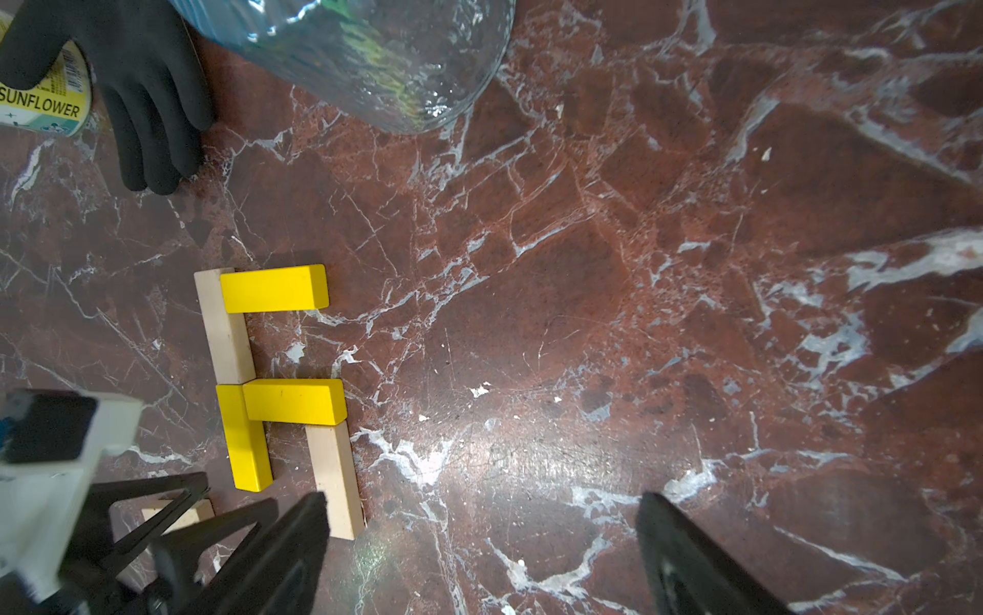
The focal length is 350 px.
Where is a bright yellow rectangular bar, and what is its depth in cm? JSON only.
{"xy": [243, 432], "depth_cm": 29.5}
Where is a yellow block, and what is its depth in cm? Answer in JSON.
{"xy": [284, 289], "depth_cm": 25.5}
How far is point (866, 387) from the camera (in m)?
0.170
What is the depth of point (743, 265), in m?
0.178
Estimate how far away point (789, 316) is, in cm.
17.5
